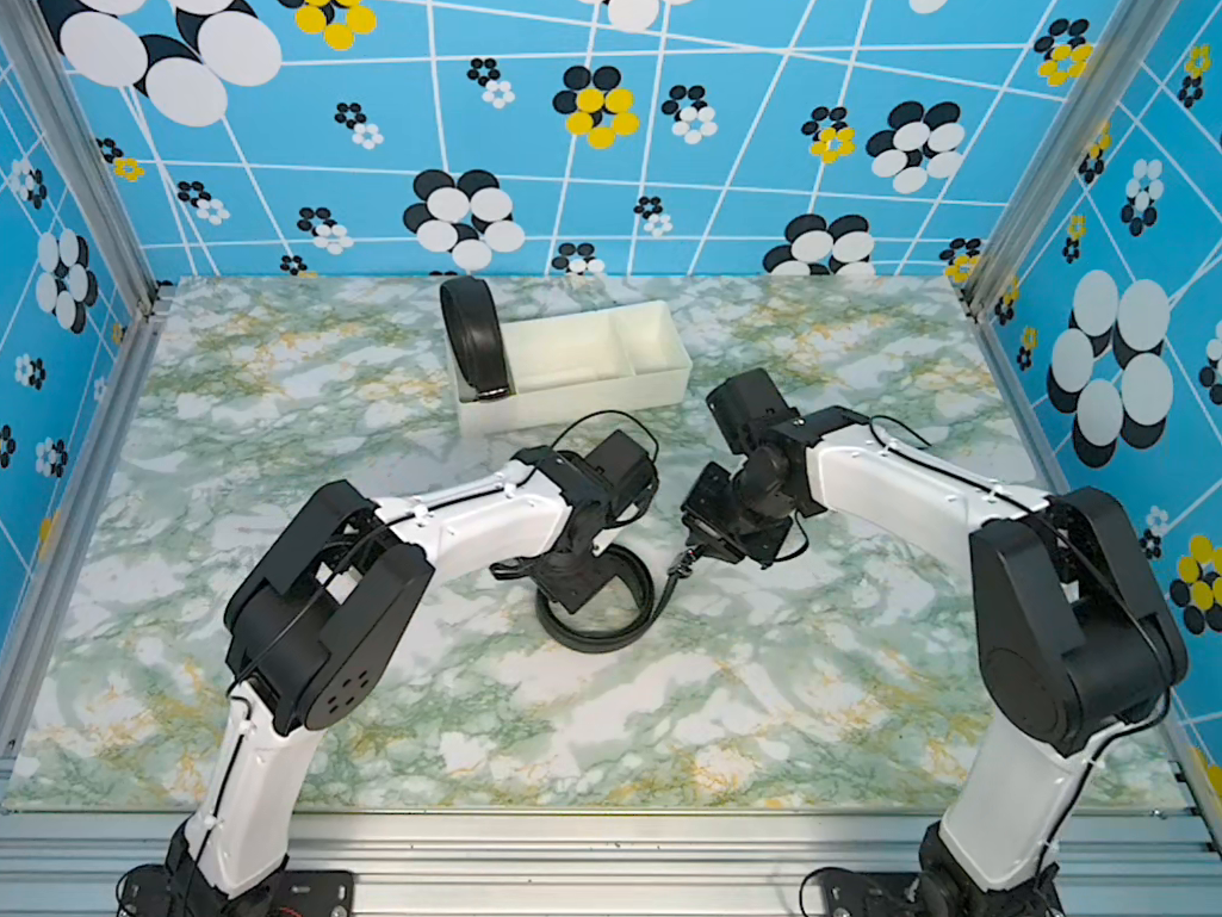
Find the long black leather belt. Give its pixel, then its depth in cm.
(479, 359), 97.5 cm
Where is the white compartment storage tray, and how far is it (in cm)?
(605, 363), 113.5 cm
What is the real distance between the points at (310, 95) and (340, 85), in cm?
3.8
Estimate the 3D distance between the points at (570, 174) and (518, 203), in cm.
8.3
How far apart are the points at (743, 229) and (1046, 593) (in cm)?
76.8
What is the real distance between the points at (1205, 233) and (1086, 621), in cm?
56.1
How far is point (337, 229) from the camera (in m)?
1.198
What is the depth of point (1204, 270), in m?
0.876
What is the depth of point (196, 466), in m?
1.056
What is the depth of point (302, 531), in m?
0.551
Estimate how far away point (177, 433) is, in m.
1.082
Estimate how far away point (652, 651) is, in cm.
90.9
